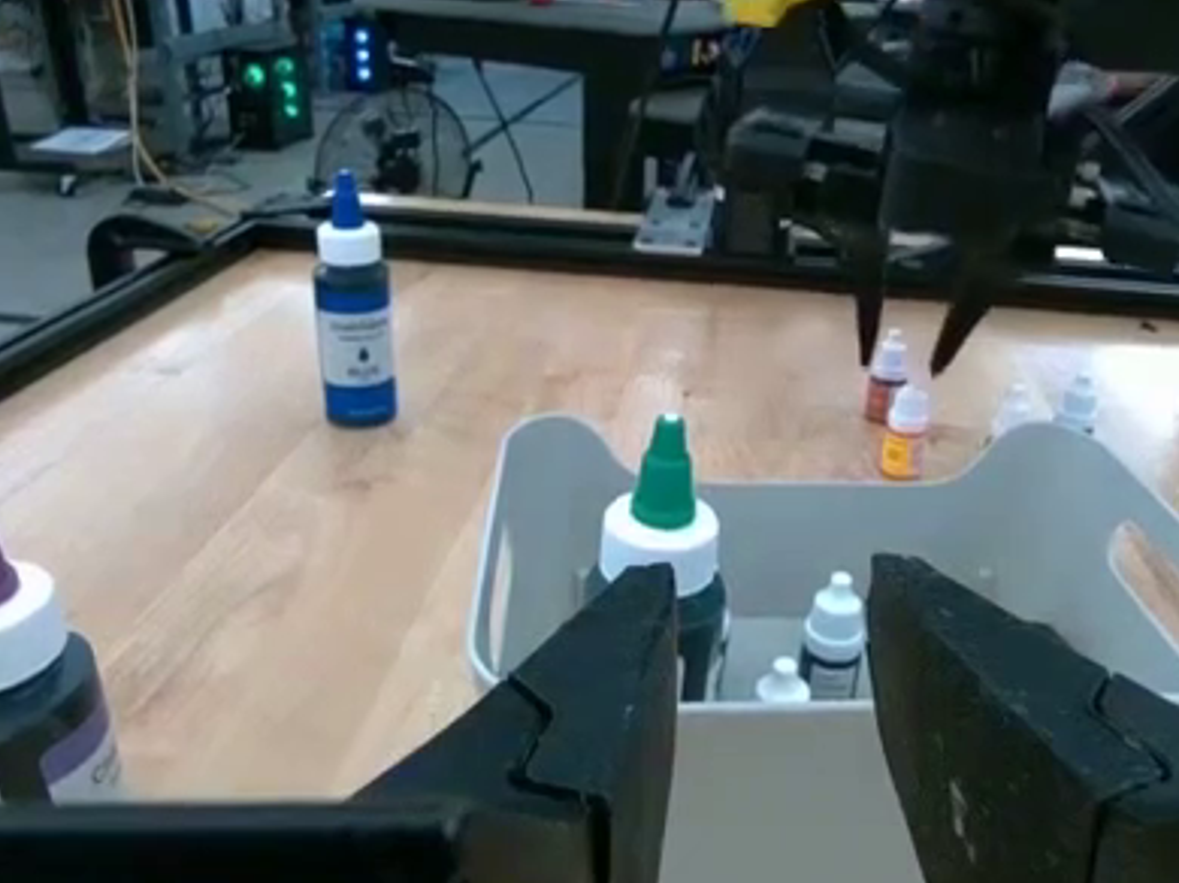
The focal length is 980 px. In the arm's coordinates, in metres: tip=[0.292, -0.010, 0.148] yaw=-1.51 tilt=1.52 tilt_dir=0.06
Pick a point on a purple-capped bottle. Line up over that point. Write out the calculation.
Purple-capped bottle: pixel (4, 706)
Where the gripper would land: below the picture
Gap right in the picture: about -0.134 m
Gap up in the picture: about 0.055 m
Picture right, in the arm's axes = (cos(yaw), sin(yaw)) = (cos(-1.51), sin(-1.51)) = (0.061, -0.998)
Picture up, in the arm's axes = (-sin(yaw), cos(yaw)) = (0.998, 0.061)
Move = gap right * picture right + gap up * picture up = -0.134 * (0.061, -0.998) + 0.055 * (0.998, 0.061) = (0.047, 0.137) m
Target = tip + move = (0.292, -0.010) + (0.047, 0.137) = (0.339, 0.127) m
Length of the move = sqrt(0.047^2 + 0.137^2) = 0.145 m
Lined up to begin with (within 0.02 m)? 0.145 >= 0.02, so no
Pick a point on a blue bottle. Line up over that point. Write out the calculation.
Blue bottle: pixel (352, 276)
Where the gripper would land: below the picture
Gap right in the picture: about -0.149 m
Gap up in the picture: about 0.327 m
Picture right, in the arm's axes = (cos(yaw), sin(yaw)) = (cos(-1.51), sin(-1.51)) = (0.061, -0.998)
Picture up, in the arm's axes = (-sin(yaw), cos(yaw)) = (0.998, 0.061)
Move = gap right * picture right + gap up * picture up = -0.149 * (0.061, -0.998) + 0.327 * (0.998, 0.061) = (0.317, 0.169) m
Target = tip + move = (0.292, -0.010) + (0.317, 0.169) = (0.609, 0.159) m
Length of the move = sqrt(0.317^2 + 0.169^2) = 0.359 m
Lined up to begin with (within 0.02 m)? 0.359 >= 0.02, so no
